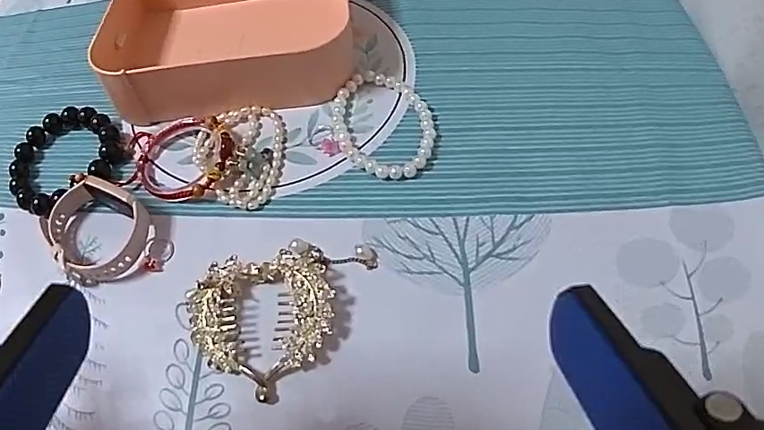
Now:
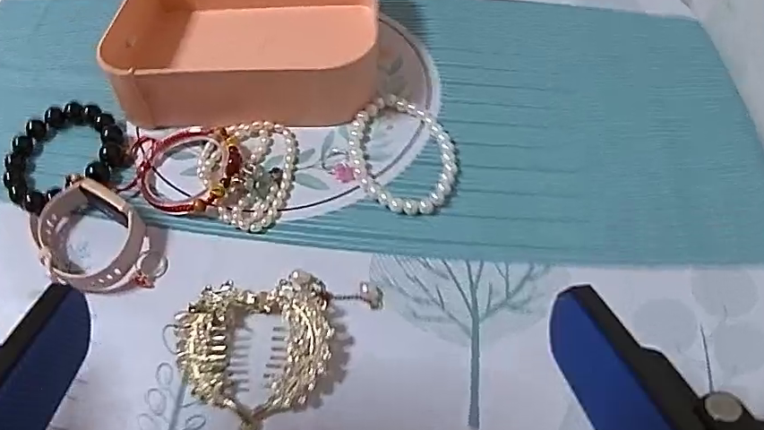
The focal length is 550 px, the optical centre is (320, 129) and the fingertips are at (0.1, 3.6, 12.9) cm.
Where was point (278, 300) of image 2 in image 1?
[280, 268]
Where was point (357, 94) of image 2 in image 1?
[337, 73]
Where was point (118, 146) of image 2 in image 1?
[116, 144]
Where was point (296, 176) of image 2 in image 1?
[285, 155]
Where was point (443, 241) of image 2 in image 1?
[429, 201]
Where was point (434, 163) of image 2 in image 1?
[414, 130]
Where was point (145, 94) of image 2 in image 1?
[137, 92]
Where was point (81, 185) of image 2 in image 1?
[86, 183]
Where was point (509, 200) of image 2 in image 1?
[489, 158]
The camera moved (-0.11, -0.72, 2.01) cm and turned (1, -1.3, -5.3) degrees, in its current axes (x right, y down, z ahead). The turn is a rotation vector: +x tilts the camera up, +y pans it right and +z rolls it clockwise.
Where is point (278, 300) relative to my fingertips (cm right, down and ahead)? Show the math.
In image 1: (280, 268)
Lens distortion: too large to triangulate
Depth by eye ≈ 25.3 cm
Right of the camera ≈ -2.0 cm
Down from the camera ≈ 8.2 cm
Offset = (right, down, depth) - fingertips = (-2.0, 8.2, 25.3) - (0.1, 3.6, 12.9) = (-2.1, 4.6, 12.4) cm
Between the fingers? no
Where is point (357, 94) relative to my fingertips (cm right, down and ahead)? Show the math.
In image 1: (337, 73)
Lens distortion: small
Corrected for the turn = (337, 73) rotated by (-1, 1.3, 5.3) degrees = (354, 85)
Shift in y = 85 - 94 = -9 px, too small to triangulate
Depth by eye ≈ 32.1 cm
Right of the camera = (x - centre x) * depth / focal length = (357 - 320) * 32.1 / 550 = 2.2 cm
Down from the camera = (y - centre y) * depth / focal length = (94 - 129) * 32.1 / 550 = -2.0 cm
Offset = (right, down, depth) - fingertips = (2.2, -2.0, 32.1) - (0.1, 3.6, 12.9) = (2.1, -5.6, 19.2) cm
Between the fingers? no
